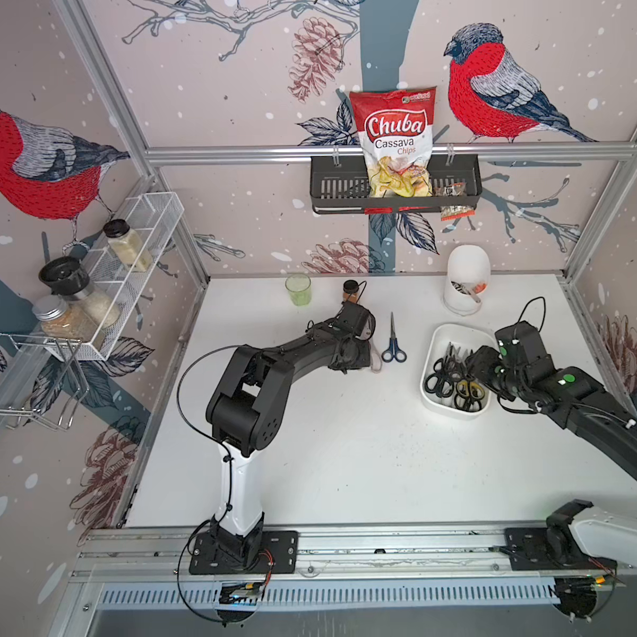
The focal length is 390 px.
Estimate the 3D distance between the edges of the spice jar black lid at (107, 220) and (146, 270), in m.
0.114
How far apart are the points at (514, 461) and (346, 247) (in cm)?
74.9
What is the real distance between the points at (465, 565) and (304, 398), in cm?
49.2
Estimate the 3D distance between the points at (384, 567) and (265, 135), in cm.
97.2
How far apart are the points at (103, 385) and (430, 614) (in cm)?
79.9
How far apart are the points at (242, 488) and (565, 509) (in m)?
0.558
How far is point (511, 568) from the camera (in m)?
0.732
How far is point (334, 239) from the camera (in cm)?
119.4
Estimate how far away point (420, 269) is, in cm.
127.0
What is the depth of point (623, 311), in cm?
105.1
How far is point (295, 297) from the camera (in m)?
1.168
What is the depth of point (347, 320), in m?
0.814
